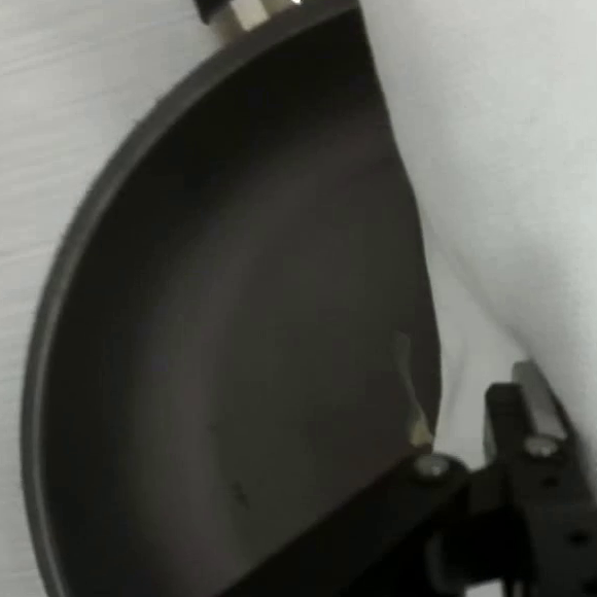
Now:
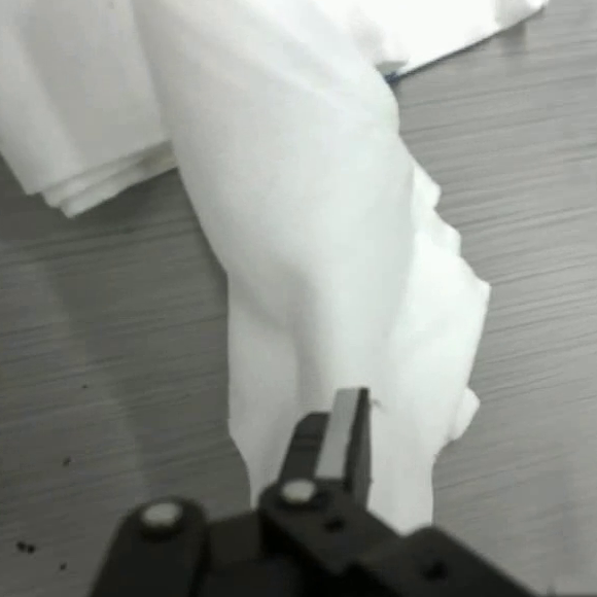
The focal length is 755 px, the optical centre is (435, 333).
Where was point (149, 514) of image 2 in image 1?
on the gripper
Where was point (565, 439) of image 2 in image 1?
out of view
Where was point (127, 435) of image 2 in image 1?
out of view
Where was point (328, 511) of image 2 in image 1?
on the gripper
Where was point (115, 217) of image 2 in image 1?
out of view
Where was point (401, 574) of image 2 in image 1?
on the gripper
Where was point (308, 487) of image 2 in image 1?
on the gripper
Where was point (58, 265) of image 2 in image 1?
out of view
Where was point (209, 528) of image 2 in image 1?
on the gripper
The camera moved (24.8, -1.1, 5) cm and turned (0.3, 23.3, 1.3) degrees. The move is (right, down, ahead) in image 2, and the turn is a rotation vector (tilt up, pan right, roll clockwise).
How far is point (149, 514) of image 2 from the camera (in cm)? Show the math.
Same point in image 1: it moves with the camera, so can't triangulate
Estimated depth: about 10.4 cm
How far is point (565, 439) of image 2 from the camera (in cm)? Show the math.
Same point in image 1: out of view, so can't triangulate
Estimated depth: about 31.9 cm
